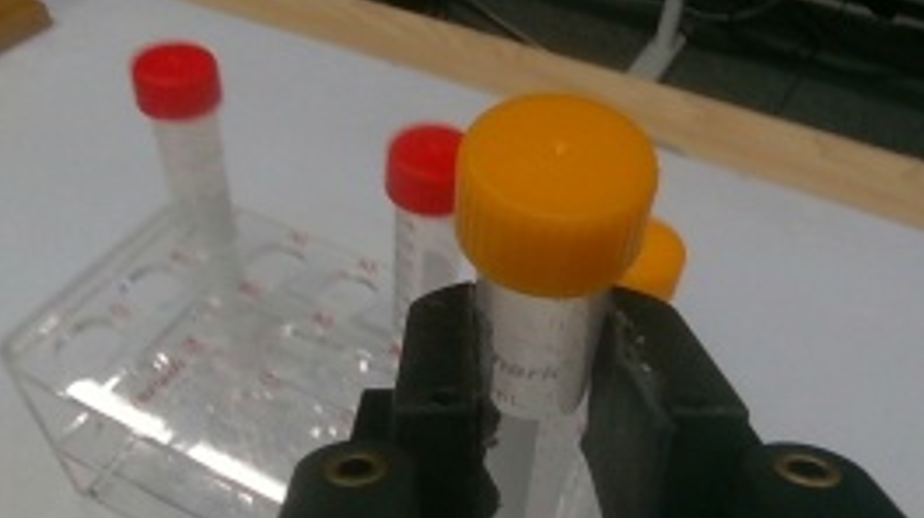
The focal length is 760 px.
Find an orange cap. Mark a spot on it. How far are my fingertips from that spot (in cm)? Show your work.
Where the fingertips would meet: pixel (521, 355), depth ≈ 11.2 cm
Orange cap: pixel (558, 162), depth ≈ 6.5 cm
Ahead = object depth - fingertip depth = 6.5 - 11.2 = -4.7 cm
Right of the fingertips ≈ -0.1 cm
Down from the fingertips ≈ -1.9 cm
Straight-line distance = sqrt(ahead^2 + right^2 + down^2) = sqrt((-4.7)^2 + (-0.1)^2 + (-1.9)^2) = 5.1 cm
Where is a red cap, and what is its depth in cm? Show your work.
Location: (176, 71)
Edges: (134, 80), (218, 80)
Size in the image = 218 - 134 = 84 px
Physical size ≈ 1.9 cm
Depth = focal length * physical size / size in the image = 760 * 1.9 / 84 = 17.2 cm
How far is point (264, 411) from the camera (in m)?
0.187
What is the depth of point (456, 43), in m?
0.494
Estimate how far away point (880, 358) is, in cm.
30.3
